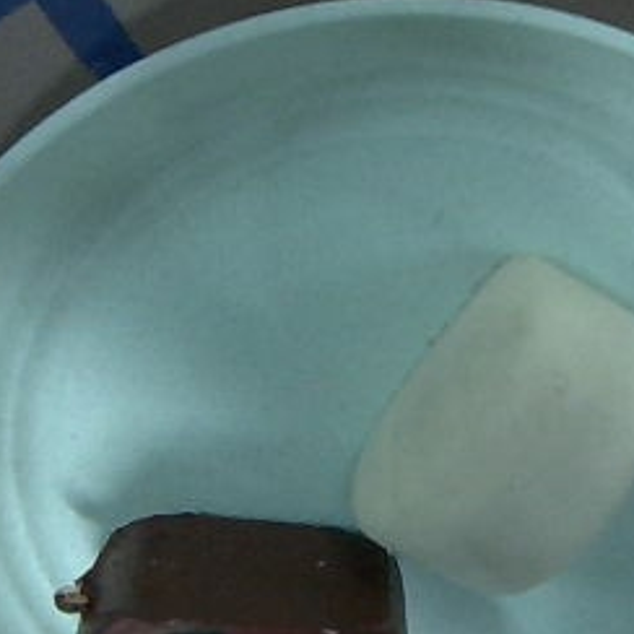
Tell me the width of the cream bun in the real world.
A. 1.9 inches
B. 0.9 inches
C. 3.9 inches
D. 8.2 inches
A
